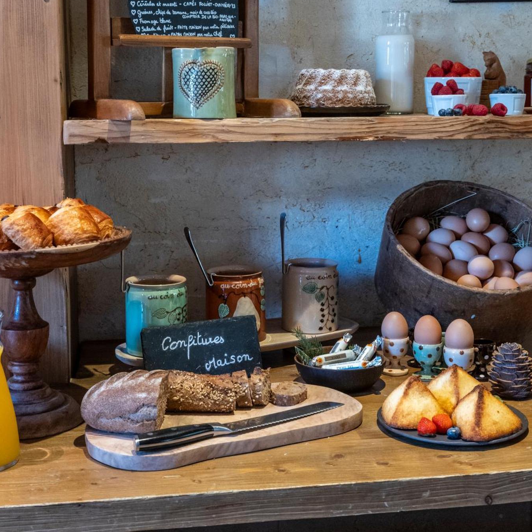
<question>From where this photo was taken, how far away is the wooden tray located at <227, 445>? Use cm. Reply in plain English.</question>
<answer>The range from the camera to the wooden tray located at <227, 445> is 182.9 cm.</answer>
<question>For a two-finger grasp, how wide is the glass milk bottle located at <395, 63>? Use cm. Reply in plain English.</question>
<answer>Edge to edge, the glass milk bottle located at <395, 63> spans 7.3 cm.</answer>
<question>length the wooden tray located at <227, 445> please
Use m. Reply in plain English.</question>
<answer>A ruler laid along the wooden tray located at <227, 445> would read about 0.422 m.</answer>
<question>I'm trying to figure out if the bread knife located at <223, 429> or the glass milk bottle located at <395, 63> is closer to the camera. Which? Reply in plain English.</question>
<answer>Of the bread knife located at <223, 429> and the glass milk bottle located at <395, 63>, the camera is closer to the bread knife.</answer>
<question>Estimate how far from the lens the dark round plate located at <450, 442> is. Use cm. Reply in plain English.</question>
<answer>In camera coordinates, the dark round plate located at <450, 442> has a depth of 183.8 cm.</answer>
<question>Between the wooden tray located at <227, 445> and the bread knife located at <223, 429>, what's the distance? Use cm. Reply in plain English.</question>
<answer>Straight-line distance, the wooden tray located at <227, 445> to the bread knife located at <223, 429>: 3.3 cm.</answer>
